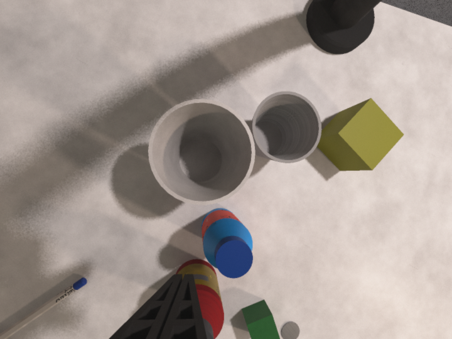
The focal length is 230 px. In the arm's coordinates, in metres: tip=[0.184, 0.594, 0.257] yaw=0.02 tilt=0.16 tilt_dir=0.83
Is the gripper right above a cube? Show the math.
Cube: at (260, 321)
Going straight down, the gripper lands at: (192, 210)
Gap right in the image ≈ 0.078 m
Gap up in the image ≈ -0.127 m
Image right, in the arm's axes = (cos(yaw), sin(yaw)) = (cos(0.02), sin(0.02)) = (1.000, 0.020)
Image up, in the arm's axes = (-sin(yaw), cos(yaw)) = (-0.020, 1.000)
Move = gap right * image right + gap up * image up = 0.078 * (1.000, 0.020) + (-0.127) * (-0.020, 1.000) = (0.081, -0.125) m
Goal = tip + move = (0.184, 0.594) + (0.081, -0.125) = (0.265, 0.469) m
Length of the move = sqrt(0.081^2 + (-0.125)^2) = 0.149 m
Lined up (within 0.02 m)? 0.149 >= 0.02, so no
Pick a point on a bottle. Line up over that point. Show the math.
Bottle: at (226, 243)
Going straight down, the gripper lands at: (192, 210)
Gap right in the image ≈ 0.029 m
Gap up in the image ≈ -0.010 m
Image right, in the arm's axes = (cos(yaw), sin(yaw)) = (cos(0.02), sin(0.02)) = (1.000, 0.020)
Image up, in the arm's axes = (-sin(yaw), cos(yaw)) = (-0.020, 1.000)
Move = gap right * image right + gap up * image up = 0.029 * (1.000, 0.020) + (-0.010) * (-0.020, 1.000) = (0.029, -0.009) m
Goal = tip + move = (0.184, 0.594) + (0.029, -0.009) = (0.213, 0.585) m
Length of the move = sqrt(0.029^2 + (-0.009)^2) = 0.030 m
Lined up already (within 0.02 m)? 0.030 >= 0.02, so no
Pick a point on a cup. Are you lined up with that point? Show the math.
Cup: at (201, 152)
Going straight down, the gripper lands at: (192, 210)
Gap right in the image ≈ 0.011 m
Gap up in the image ≈ 0.074 m
Image right, in the arm's axes = (cos(yaw), sin(yaw)) = (cos(0.02), sin(0.02)) = (1.000, 0.020)
Image up, in the arm's axes = (-sin(yaw), cos(yaw)) = (-0.020, 1.000)
Move = gap right * image right + gap up * image up = 0.011 * (1.000, 0.020) + 0.074 * (-0.020, 1.000) = (0.010, 0.074) m
Goal = tip + move = (0.184, 0.594) + (0.010, 0.074) = (0.194, 0.668) m
Length of the move = sqrt(0.010^2 + 0.074^2) = 0.075 m
Lined up (within 0.02 m)? 0.075 >= 0.02, so no
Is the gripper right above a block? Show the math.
Block: at (359, 137)
Going straight down, the gripper lands at: (192, 210)
Gap right in the image ≈ 0.188 m
Gap up in the image ≈ 0.086 m
Image right, in the arm's axes = (cos(yaw), sin(yaw)) = (cos(0.02), sin(0.02)) = (1.000, 0.020)
Image up, in the arm's axes = (-sin(yaw), cos(yaw)) = (-0.020, 1.000)
Move = gap right * image right + gap up * image up = 0.188 * (1.000, 0.020) + 0.086 * (-0.020, 1.000) = (0.186, 0.090) m
Goal = tip + move = (0.184, 0.594) + (0.186, 0.090) = (0.370, 0.684) m
Length of the move = sqrt(0.186^2 + 0.090^2) = 0.207 m
Lined up (within 0.02 m)? 0.207 >= 0.02, so no
